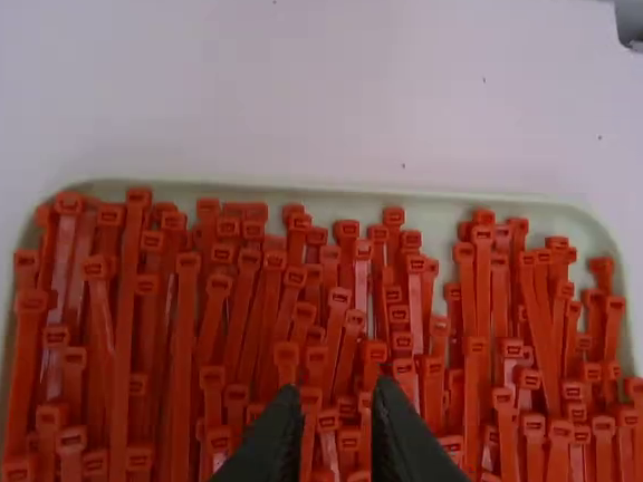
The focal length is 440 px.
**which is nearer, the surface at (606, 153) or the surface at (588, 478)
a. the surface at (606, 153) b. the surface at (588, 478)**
b. the surface at (588, 478)

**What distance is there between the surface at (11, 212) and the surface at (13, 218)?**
3 millimetres

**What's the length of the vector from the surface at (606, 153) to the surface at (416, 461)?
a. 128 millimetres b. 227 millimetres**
b. 227 millimetres

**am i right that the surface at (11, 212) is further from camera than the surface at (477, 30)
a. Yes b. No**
b. No

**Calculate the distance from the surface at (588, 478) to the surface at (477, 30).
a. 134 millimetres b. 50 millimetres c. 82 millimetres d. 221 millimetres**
d. 221 millimetres

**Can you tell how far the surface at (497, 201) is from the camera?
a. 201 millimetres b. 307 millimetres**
a. 201 millimetres

